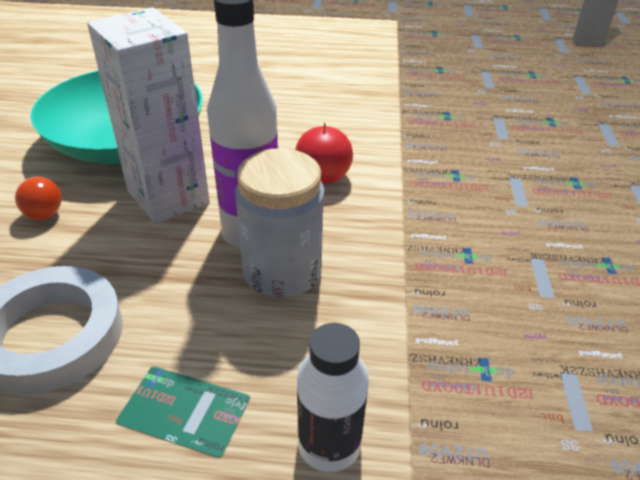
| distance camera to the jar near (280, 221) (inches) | 18.4 |
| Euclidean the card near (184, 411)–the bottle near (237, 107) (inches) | 9.5 |
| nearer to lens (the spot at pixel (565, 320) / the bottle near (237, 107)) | bottle near (237, 107) |
